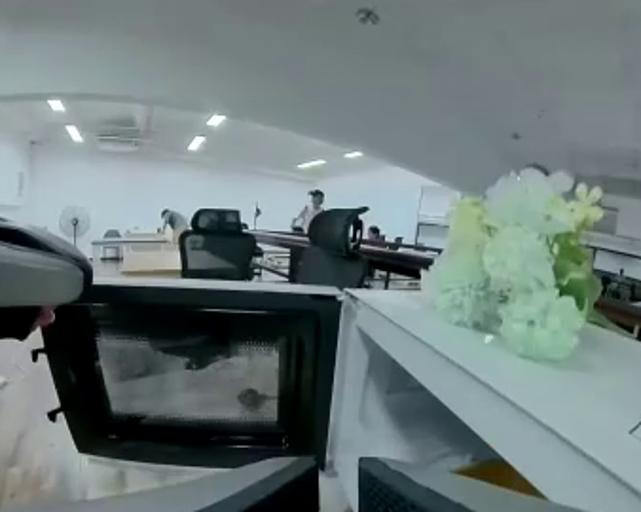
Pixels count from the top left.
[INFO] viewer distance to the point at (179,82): 2.597m
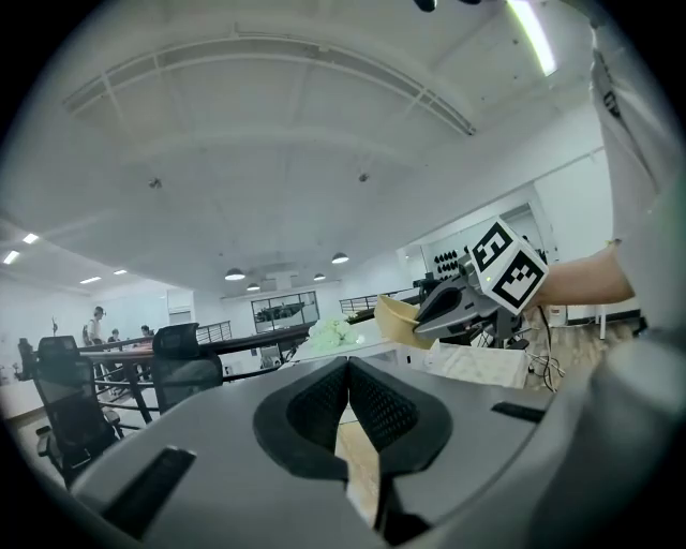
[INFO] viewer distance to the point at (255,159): 2.186m
